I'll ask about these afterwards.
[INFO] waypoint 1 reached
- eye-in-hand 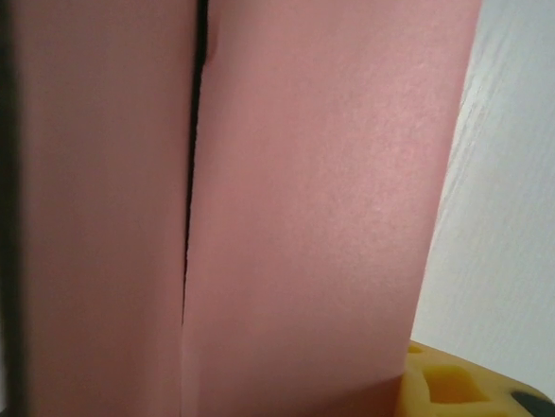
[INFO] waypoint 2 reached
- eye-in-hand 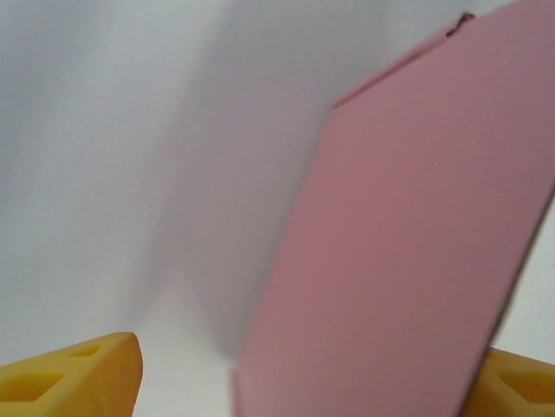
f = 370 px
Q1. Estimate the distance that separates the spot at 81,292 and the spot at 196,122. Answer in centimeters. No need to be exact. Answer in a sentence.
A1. The straight-line distance between the spot at 81,292 and the spot at 196,122 is 11 cm.

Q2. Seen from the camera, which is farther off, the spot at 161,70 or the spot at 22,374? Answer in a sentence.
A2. Of the spot at 161,70 and the spot at 22,374, the more remote from the camera is the spot at 161,70.

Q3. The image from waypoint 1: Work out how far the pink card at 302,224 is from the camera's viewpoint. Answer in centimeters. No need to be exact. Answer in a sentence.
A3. Along the camera's viewing axis, the pink card at 302,224 is 6 cm out.

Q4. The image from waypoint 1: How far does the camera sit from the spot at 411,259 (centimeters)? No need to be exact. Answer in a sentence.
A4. The spot at 411,259 has a depth from the camera of 6 cm.

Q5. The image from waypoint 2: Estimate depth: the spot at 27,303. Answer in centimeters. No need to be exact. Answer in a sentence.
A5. The depth of the spot at 27,303 is 20 cm.

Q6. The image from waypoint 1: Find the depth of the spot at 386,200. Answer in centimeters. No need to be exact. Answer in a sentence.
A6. The camera is separated from the spot at 386,200 by 6 cm.

